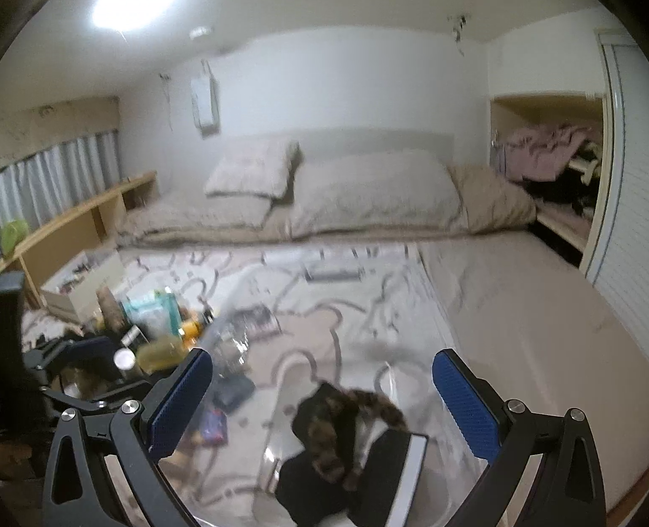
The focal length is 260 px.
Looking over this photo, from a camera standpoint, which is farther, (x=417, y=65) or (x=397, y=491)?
(x=417, y=65)

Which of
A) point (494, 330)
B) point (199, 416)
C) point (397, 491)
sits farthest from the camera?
point (494, 330)

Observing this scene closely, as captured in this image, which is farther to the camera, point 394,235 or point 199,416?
point 394,235

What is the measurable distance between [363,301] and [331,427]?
36.2 centimetres

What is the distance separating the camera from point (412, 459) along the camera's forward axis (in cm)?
19.3

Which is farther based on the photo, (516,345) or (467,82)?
(467,82)

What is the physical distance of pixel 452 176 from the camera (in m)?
1.034

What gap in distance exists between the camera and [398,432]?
21.8cm

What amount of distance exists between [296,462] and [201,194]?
45.60 inches

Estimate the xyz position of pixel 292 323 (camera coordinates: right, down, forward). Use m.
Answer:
(-0.074, 0.136, 0.580)

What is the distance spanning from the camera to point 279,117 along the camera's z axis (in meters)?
1.156

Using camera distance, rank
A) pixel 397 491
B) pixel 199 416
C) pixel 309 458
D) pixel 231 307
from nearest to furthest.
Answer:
pixel 397 491
pixel 309 458
pixel 199 416
pixel 231 307

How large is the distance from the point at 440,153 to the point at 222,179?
107.9cm

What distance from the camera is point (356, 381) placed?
422mm

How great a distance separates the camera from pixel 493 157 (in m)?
1.088

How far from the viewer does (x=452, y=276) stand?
0.667 m

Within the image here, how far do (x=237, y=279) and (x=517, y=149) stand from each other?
1259mm

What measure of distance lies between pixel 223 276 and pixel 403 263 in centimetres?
55.9

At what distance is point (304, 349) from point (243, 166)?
2.923 feet

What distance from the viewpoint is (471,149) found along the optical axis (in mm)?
1135

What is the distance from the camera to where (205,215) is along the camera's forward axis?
1.014 m

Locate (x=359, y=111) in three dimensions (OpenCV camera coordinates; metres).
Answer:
(0.169, -0.748, 1.118)

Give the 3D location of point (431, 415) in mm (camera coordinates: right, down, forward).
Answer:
(171, 238, 335)
